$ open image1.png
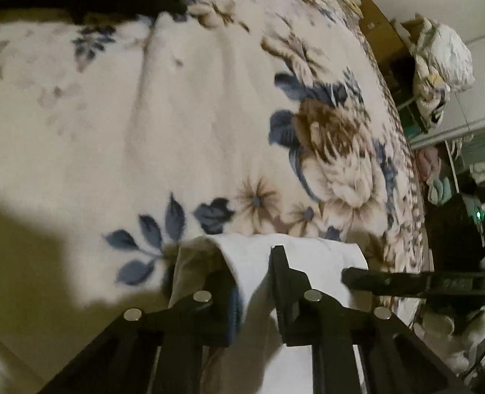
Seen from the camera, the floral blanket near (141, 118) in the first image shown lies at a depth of 11.8 centimeters.
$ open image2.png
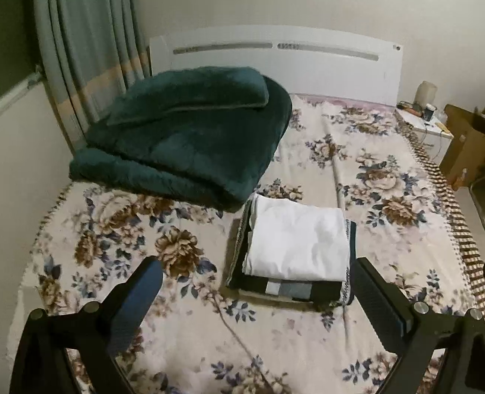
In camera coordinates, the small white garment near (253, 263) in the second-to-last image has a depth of 10.3 centimeters.
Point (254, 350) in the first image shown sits 9.1 centimeters from the camera.
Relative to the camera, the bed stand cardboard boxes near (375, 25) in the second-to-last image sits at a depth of 99.5 centimeters.
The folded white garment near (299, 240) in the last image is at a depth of 45.0 centimeters.
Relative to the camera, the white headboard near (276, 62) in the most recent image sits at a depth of 121.7 centimeters.
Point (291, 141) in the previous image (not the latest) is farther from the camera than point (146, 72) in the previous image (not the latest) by 5.9 centimeters.
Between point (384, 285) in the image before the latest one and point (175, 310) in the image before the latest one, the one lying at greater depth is point (384, 285) in the image before the latest one.
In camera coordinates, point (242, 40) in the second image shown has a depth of 116.2 centimeters.
